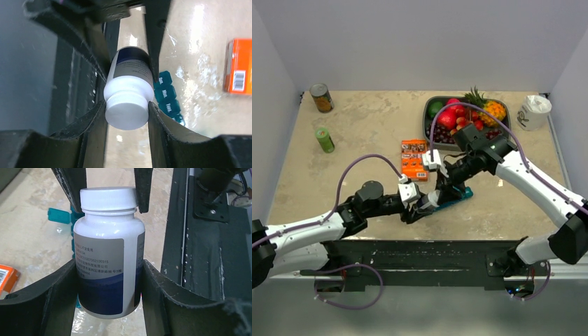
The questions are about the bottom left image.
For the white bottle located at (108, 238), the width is 47 mm.
